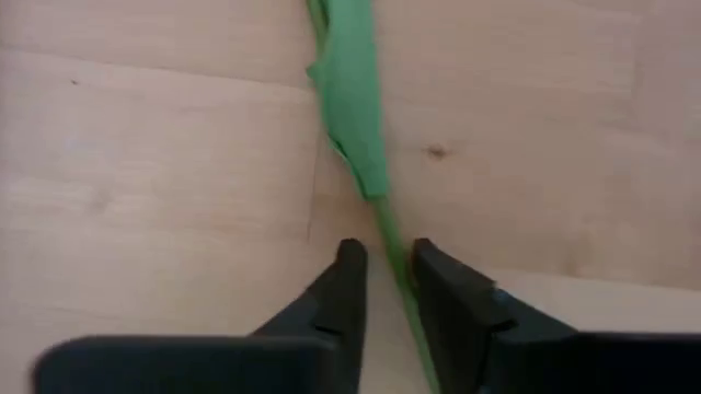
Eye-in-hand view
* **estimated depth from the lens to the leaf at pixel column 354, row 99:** 9.2 centimeters
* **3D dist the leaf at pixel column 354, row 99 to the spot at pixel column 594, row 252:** 8.3 centimeters
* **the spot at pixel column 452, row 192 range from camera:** 9.9 centimeters
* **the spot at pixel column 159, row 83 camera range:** 9.6 centimeters
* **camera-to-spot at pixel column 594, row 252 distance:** 10.4 centimeters
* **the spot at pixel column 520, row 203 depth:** 10.2 centimeters
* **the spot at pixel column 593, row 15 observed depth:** 9.5 centimeters
